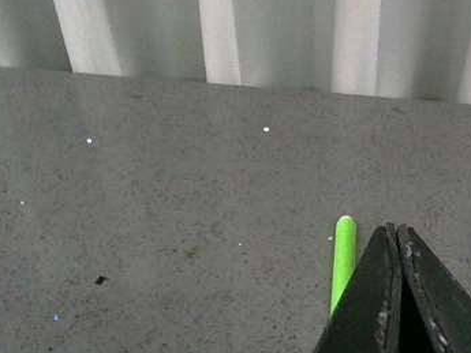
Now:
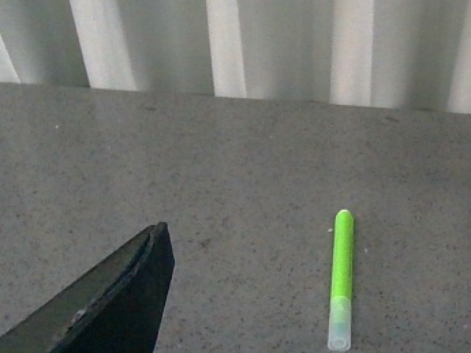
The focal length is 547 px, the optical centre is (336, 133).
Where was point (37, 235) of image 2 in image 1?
[5, 241]
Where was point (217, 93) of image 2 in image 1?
[209, 79]
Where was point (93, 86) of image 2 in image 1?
[75, 70]
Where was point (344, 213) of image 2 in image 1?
[346, 220]
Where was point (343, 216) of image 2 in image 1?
[344, 223]
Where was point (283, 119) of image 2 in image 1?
[280, 109]
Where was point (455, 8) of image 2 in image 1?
out of view
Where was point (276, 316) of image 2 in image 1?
[268, 341]
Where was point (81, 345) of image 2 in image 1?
on the gripper
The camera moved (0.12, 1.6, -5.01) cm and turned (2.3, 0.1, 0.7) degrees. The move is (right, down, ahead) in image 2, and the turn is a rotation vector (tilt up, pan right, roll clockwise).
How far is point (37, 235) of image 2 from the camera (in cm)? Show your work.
In image 1: (5, 241)
Lens distortion: too large to triangulate
Depth ≈ 45.8 cm
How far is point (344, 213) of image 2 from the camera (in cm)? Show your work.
In image 1: (346, 220)
Lens distortion: small
Without the rotation = (346, 220) rotated by (-2.3, -0.1, -0.7) degrees = (346, 243)
Disparity in y = 243 - 213 = 30 px
Pixels from centre = 243 - 133 = 110 px
Depth = (focal length · move down - pixels from centre · move ahead) / disparity = (547 · 1.6 - 110 · (-5.01)) / 30 = (875.2 - (-551.1)) / 30 = 1426.3 / 30 = 47.5 cm
